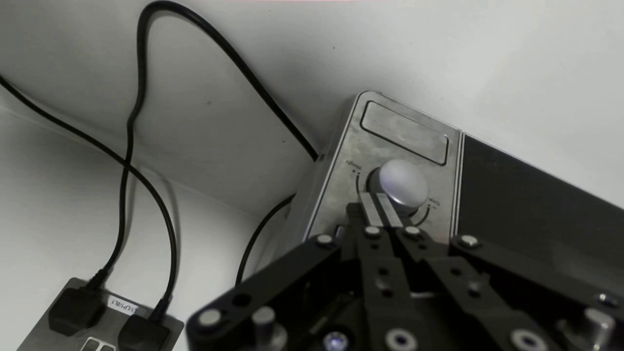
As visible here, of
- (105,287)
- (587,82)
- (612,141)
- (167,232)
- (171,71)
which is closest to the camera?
(587,82)

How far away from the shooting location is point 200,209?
47.0 cm

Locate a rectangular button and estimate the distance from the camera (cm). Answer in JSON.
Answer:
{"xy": [404, 131], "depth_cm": 21.6}

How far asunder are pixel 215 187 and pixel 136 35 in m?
0.22

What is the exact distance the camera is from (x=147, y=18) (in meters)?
0.26

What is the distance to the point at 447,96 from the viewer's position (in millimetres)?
233

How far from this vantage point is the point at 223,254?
0.45 metres

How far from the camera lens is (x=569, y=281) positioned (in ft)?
0.32

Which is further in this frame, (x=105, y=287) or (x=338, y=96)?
(x=105, y=287)

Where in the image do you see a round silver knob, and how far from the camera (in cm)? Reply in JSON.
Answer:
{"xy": [402, 183], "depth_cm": 18.0}

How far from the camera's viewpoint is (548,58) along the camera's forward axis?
0.632 feet

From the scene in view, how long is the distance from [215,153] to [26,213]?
9.96 inches

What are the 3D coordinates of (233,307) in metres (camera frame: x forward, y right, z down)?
(0.086, -0.019, 0.034)

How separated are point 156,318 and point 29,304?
136mm

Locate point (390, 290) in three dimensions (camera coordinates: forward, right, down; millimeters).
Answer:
(85, 21, 29)

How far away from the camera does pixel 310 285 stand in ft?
0.34

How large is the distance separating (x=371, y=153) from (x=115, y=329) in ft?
1.21

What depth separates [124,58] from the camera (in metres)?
0.31

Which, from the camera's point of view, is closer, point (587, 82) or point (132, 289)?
point (587, 82)
